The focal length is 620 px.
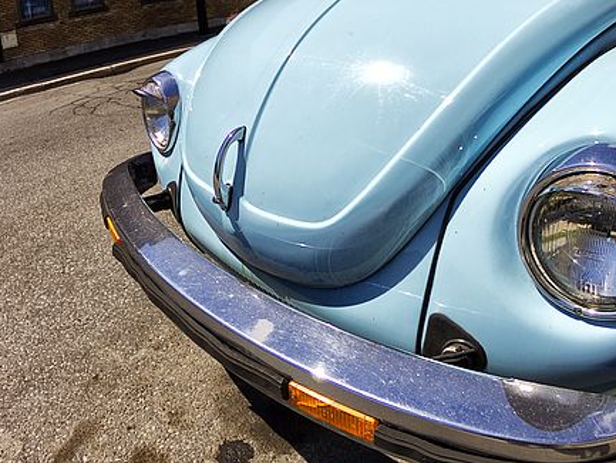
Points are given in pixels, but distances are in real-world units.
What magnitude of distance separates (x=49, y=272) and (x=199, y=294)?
2.17 metres

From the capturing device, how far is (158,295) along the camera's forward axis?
72.8 inches

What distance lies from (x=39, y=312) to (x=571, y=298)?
8.68 ft

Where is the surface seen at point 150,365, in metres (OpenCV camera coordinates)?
(-0.64, 0.55, 2.63)

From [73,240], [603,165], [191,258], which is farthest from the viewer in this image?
[73,240]

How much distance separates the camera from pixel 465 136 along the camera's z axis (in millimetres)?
1465

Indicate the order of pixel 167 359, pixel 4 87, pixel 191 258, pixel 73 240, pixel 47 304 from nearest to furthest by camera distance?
1. pixel 191 258
2. pixel 167 359
3. pixel 47 304
4. pixel 73 240
5. pixel 4 87

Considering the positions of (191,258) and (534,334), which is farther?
(191,258)

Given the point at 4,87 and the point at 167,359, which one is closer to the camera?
the point at 167,359

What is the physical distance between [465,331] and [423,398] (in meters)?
0.20

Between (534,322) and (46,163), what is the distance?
17.7 feet

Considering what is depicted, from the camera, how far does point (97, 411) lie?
2399mm

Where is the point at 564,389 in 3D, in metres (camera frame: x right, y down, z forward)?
(0.55, 0.34, 1.28)

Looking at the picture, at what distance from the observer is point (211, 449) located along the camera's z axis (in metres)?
2.15

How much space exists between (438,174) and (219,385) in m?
1.39

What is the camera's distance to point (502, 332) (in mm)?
1353

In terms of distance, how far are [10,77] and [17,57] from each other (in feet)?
7.77

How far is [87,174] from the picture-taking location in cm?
525

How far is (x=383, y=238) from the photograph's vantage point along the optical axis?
1500 millimetres

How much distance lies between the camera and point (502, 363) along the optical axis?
1.36m

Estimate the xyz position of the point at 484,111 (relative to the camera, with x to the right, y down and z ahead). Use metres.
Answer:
(0.44, -0.29, 1.47)

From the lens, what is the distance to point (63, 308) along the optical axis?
10.4ft

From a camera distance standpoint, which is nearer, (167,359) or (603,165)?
(603,165)
